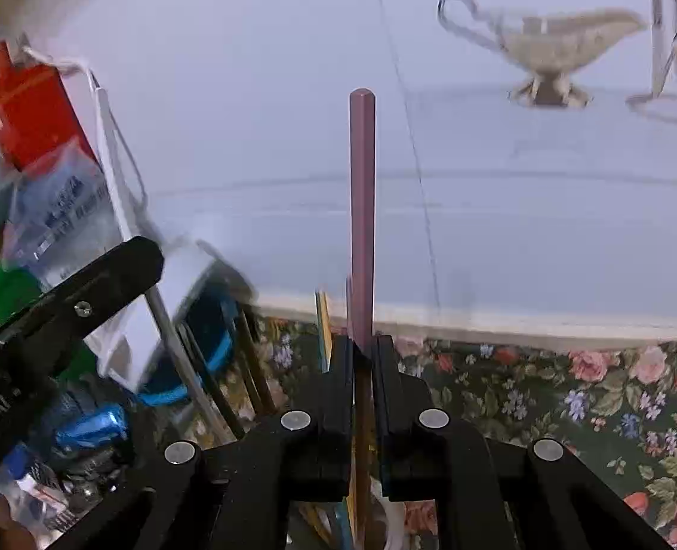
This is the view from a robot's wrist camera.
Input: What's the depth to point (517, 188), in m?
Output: Maybe 0.239m.
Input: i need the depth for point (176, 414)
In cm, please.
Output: 38.6cm from the camera.
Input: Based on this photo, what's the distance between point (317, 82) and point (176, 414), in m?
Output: It comes to 0.383m.
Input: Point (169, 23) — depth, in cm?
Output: 23.9cm, roughly.
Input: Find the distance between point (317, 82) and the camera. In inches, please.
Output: Roughly 9.5in.
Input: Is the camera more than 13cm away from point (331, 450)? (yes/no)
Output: no
